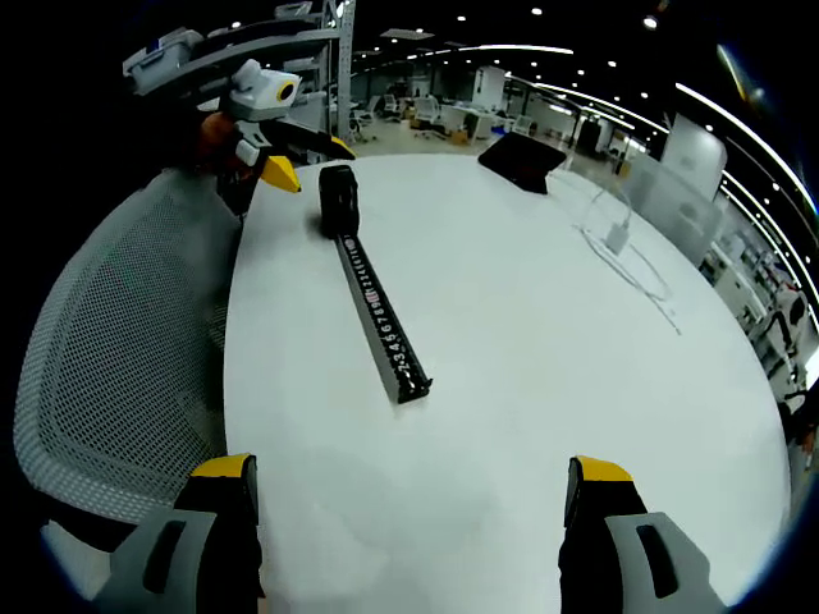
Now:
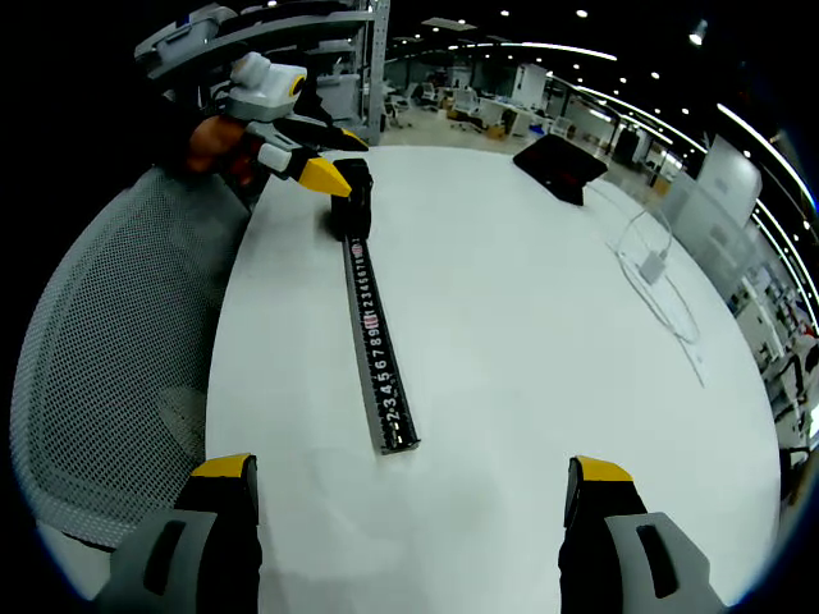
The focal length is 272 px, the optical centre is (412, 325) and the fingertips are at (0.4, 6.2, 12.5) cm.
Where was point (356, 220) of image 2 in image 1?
[346, 220]
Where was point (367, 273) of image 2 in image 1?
[362, 260]
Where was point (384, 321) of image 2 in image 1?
[385, 297]
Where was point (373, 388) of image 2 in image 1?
[385, 357]
